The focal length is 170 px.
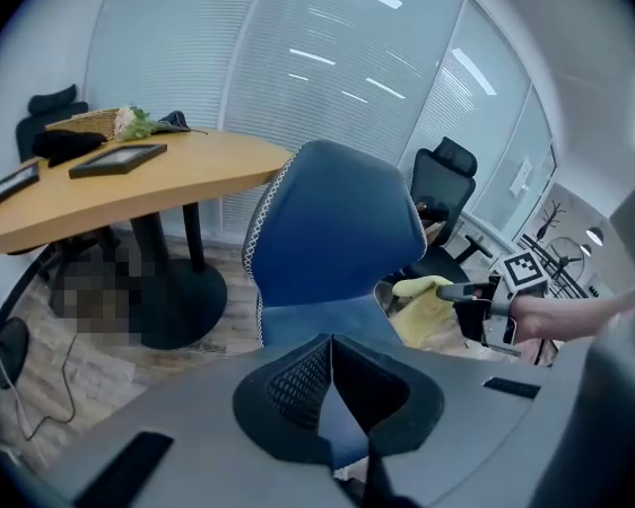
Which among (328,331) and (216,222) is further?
(216,222)

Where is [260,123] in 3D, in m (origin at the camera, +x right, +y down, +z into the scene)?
(-0.294, -0.654, 0.718)

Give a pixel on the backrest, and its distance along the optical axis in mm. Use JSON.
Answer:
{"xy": [339, 234], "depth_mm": 349}

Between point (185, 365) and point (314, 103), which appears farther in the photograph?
point (314, 103)

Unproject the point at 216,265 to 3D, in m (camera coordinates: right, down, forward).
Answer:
(-0.624, 0.074, 0.979)

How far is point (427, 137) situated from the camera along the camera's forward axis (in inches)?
33.47

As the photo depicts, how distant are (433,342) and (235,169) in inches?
53.60

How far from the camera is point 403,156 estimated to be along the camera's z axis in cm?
92.7

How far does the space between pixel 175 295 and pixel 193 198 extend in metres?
0.488

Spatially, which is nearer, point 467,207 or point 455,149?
point 455,149

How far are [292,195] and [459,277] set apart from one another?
3.406 feet

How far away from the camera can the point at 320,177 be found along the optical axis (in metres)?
0.290

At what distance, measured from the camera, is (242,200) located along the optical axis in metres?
1.013

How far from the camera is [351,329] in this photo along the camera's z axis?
1.419 ft

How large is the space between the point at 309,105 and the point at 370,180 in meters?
0.709

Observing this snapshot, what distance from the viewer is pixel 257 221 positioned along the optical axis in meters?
0.235

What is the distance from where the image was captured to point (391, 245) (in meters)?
0.416

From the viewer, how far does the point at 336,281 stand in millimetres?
429

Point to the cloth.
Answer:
(417,309)
